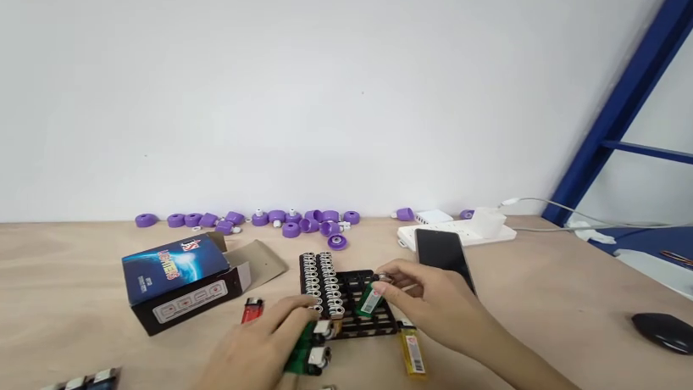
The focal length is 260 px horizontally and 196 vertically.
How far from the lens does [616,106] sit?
0.54m

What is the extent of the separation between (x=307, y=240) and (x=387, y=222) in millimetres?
202

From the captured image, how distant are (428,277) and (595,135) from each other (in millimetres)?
577

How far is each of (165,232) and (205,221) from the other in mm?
88

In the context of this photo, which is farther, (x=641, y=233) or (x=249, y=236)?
(x=641, y=233)

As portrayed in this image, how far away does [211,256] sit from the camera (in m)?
0.38

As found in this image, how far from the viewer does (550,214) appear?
2.365 ft

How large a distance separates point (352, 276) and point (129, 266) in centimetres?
33.3

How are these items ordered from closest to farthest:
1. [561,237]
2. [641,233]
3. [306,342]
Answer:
[306,342]
[561,237]
[641,233]

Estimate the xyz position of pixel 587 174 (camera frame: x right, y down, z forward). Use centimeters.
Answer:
(50.8, -6.2, 62.3)

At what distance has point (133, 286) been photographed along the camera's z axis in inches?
12.45

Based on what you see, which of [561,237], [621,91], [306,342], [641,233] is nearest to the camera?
[306,342]

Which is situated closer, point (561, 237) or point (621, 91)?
point (621, 91)

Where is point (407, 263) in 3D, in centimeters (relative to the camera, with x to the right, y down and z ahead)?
(6.2, 9.5, 30.1)

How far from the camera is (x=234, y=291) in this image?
1.283 feet

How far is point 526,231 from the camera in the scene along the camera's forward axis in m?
0.64

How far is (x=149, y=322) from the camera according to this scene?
32.2 centimetres

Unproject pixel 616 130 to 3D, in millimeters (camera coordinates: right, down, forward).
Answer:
(520, -169, 565)

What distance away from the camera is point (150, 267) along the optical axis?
0.35 metres

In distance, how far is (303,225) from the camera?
0.58m

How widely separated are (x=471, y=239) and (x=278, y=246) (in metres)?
0.38

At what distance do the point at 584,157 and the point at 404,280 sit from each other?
0.56 meters
